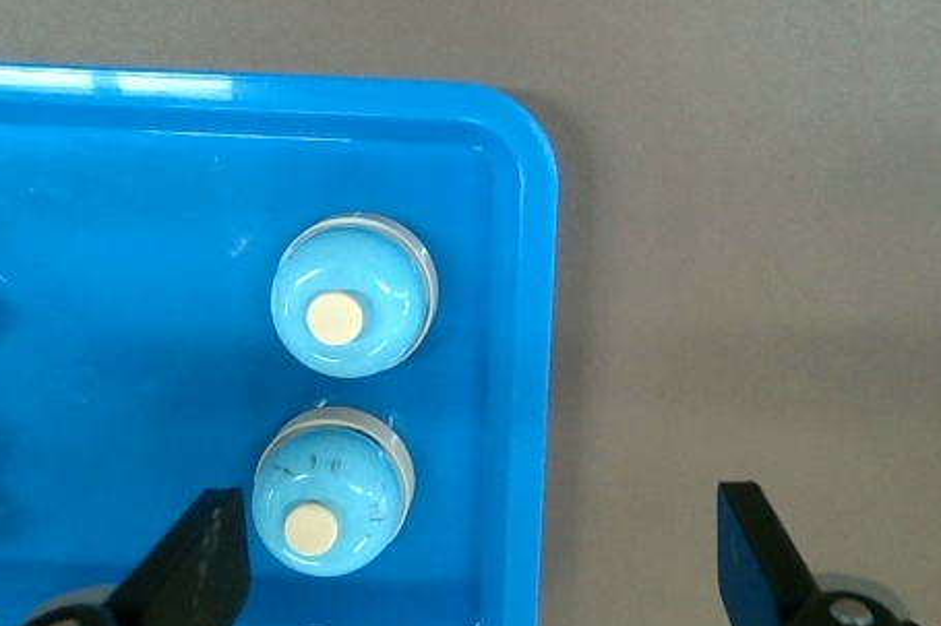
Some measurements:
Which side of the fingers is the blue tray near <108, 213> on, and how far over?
left by 16.1 cm
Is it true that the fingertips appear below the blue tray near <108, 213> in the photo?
yes
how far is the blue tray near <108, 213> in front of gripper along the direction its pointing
about 16.7 cm
